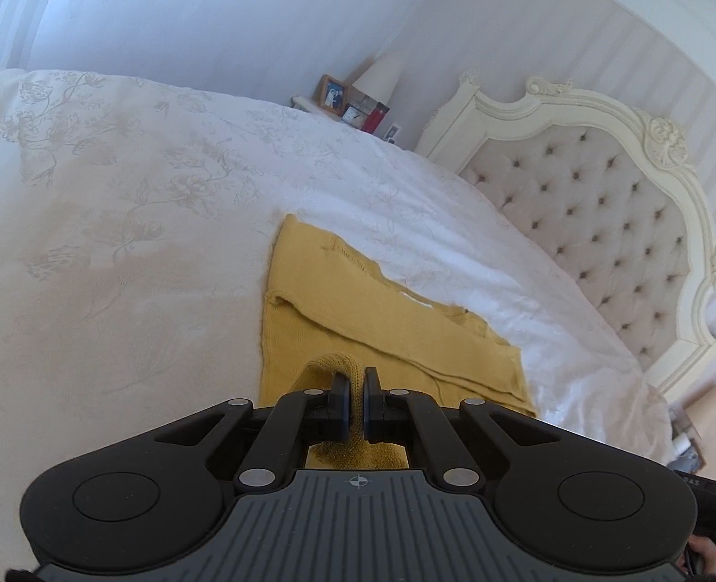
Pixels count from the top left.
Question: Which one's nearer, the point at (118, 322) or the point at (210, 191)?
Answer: point at (118, 322)

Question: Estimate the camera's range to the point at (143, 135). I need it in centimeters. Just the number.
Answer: 35.3

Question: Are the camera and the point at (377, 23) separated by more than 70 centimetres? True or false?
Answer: True

